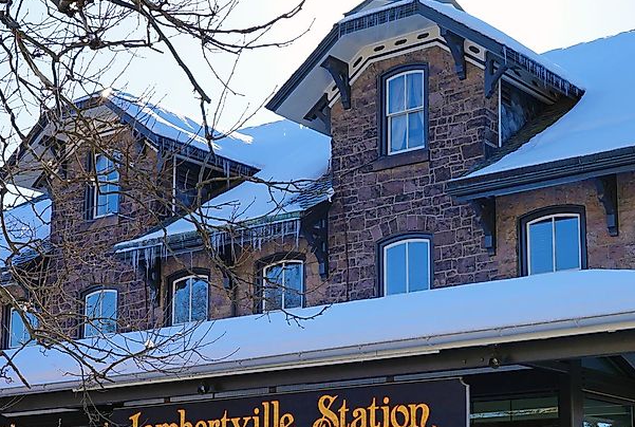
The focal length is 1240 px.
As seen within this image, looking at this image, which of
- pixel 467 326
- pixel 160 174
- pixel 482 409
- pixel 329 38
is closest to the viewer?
pixel 160 174

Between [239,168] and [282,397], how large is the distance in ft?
30.1

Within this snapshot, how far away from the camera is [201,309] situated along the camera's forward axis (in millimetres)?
19805

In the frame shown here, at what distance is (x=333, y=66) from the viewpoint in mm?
18137

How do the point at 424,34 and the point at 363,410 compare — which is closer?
the point at 363,410

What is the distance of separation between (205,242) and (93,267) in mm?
14199

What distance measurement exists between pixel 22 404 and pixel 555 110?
851 cm

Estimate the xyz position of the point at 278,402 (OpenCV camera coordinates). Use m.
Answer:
(-0.37, 1.79, 11.65)

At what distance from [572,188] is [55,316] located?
10.6 m

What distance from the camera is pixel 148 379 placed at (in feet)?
40.1

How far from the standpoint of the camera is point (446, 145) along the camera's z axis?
17.1 metres

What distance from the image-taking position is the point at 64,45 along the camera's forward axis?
20.9 feet

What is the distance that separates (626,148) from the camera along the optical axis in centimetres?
1477

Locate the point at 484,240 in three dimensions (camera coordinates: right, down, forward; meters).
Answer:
(2.23, 0.36, 16.46)

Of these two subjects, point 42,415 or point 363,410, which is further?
point 42,415

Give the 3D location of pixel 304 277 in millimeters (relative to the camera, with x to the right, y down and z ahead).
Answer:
(-188, 961, 18554)

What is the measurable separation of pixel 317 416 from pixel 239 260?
14.1 ft

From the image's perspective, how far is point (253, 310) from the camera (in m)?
19.1

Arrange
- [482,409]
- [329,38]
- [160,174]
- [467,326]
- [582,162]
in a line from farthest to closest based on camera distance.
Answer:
1. [329,38]
2. [582,162]
3. [482,409]
4. [467,326]
5. [160,174]

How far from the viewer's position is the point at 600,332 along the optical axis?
376 inches

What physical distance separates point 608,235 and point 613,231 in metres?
0.12

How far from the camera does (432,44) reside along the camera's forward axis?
690 inches

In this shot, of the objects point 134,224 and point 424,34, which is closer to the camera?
point 424,34
